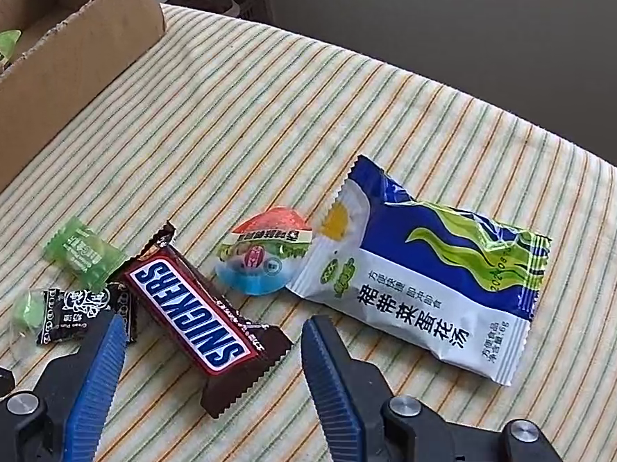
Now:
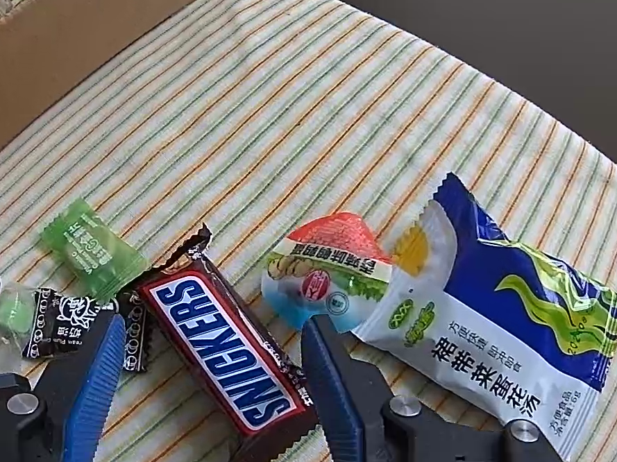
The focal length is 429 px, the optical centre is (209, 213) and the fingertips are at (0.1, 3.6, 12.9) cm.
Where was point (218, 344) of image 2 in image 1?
[183, 306]
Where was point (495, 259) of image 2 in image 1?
[403, 216]
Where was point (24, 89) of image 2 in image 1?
[21, 135]
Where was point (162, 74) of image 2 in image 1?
[132, 110]
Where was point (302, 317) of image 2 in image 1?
[248, 284]
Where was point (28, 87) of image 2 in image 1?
[24, 133]
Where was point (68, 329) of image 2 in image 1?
[71, 315]
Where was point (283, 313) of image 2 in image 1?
[235, 284]
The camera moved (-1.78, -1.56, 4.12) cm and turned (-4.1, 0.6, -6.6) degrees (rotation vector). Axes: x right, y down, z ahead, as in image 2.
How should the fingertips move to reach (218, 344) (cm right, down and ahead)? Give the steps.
Match in image 1: (183, 306)
Lens distortion: small
Without the rotation = (183, 306) rotated by (4.1, -0.6, 6.6) degrees = (170, 271)
Parallax in y = 271 − 344 = -73 px
Pixels from centre = 271 − 213 = 58 px
Depth = (focal length × move down − pixels from centre × move ahead) ÷ parallax = (429 × (-1.56) − 58 × 4.12) ÷ (-73) = (-669.24 − 238.96) ÷ (-73) = -908.2 ÷ (-73) = 12.4 cm
Right of the camera = (x − centre x) × depth ÷ focal length = (218 − 209) × 12.4 ÷ 429 = 0.3 cm
Down from the camera = (y − centre y) × depth ÷ focal length = (344 − 213) × 12.4 ÷ 429 = 3.8 cm
From the fingertips = (right, down, depth) − fingertips = (0.3, 3.8, 12.4) − (0.1, 3.6, 12.9) = (0.2, 0.2, -0.5) cm
Between the fingers? yes
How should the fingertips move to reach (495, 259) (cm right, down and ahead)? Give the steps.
Match in image 1: (403, 216)
Lens distortion: too large to triangulate
Estimated depth ≈ 11.3 cm
Right of the camera ≈ 9.1 cm
Down from the camera ≈ 1.5 cm
From the fingertips = (right, down, depth) − fingertips = (9.1, 1.5, 11.3) − (0.1, 3.6, 12.9) = (9.0, -2.1, -1.6) cm
Between the fingers? no
